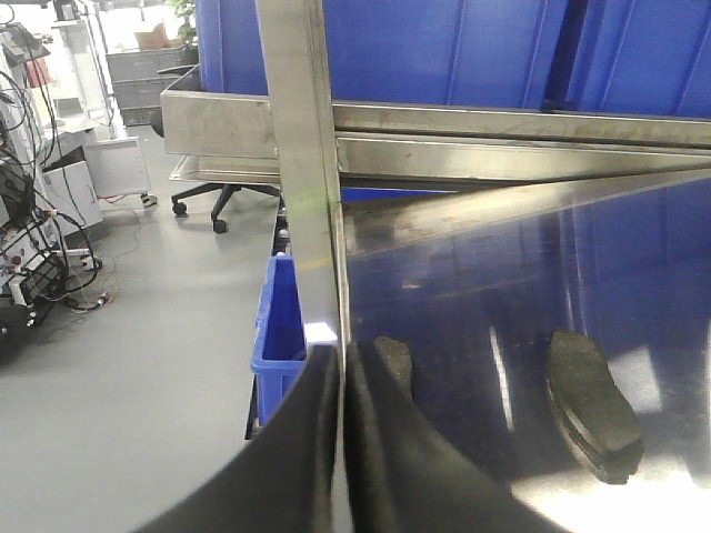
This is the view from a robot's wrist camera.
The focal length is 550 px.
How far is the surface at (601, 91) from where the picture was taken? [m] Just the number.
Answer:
0.674
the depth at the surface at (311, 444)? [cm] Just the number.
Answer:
7.9
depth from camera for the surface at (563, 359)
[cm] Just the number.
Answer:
33.3
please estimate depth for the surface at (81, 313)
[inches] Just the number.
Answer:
79.7
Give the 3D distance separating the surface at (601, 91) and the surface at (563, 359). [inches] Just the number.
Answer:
18.3
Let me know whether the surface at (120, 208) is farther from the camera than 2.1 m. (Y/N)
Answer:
Y.
